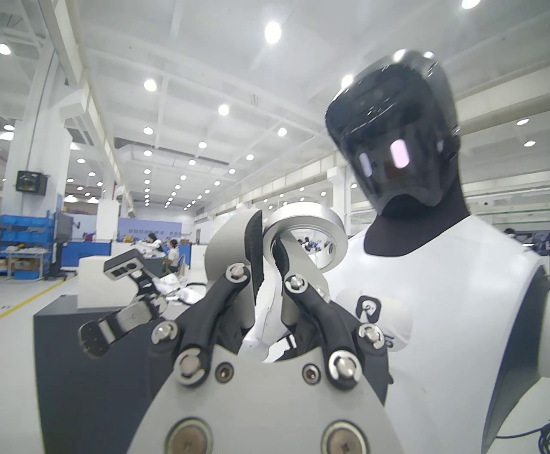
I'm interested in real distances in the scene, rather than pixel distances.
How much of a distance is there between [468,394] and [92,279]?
1315 millimetres

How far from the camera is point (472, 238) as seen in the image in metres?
0.242

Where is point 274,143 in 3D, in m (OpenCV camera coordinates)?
(0.205, -2.875, 6.765)

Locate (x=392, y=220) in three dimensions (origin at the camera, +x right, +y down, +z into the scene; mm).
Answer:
(205, -16, 335)

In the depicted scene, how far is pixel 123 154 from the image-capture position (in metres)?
6.923

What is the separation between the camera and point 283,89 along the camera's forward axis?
4.779 m

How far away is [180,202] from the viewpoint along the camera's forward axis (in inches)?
312.05

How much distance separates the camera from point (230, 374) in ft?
0.198

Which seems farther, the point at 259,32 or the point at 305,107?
the point at 305,107

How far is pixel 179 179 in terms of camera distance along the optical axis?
25.916ft

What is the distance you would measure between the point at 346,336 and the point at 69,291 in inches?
231.33

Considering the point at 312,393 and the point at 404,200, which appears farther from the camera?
the point at 404,200

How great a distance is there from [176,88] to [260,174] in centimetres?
417.2

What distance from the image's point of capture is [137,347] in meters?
0.986

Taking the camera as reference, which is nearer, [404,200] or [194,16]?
[404,200]

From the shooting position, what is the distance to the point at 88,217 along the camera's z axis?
6.333m

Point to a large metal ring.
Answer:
[305,241]

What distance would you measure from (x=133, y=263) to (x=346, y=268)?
0.390 metres
